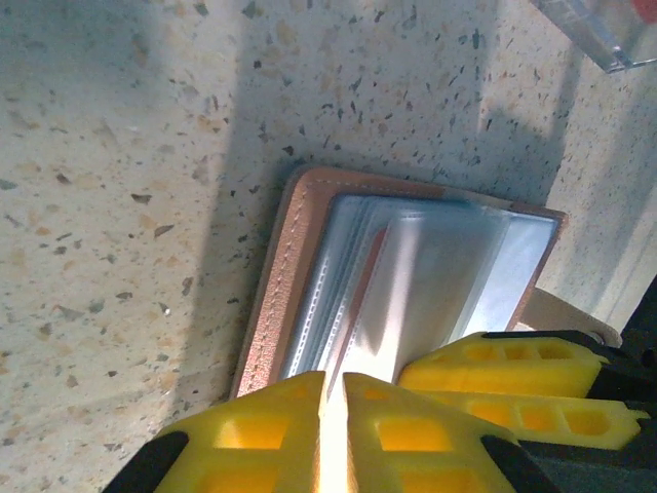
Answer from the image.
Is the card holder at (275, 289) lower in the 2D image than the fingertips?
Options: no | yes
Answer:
no
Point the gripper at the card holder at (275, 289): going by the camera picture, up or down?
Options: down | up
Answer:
up
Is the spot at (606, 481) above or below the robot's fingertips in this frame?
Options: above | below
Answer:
below
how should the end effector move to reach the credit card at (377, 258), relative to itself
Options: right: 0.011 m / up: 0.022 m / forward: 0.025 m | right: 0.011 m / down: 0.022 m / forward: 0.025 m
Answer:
right: 0.011 m / up: 0.022 m / forward: 0.025 m
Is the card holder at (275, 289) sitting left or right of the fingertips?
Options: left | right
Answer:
left
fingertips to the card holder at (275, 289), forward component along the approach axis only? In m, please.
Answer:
0.010 m.
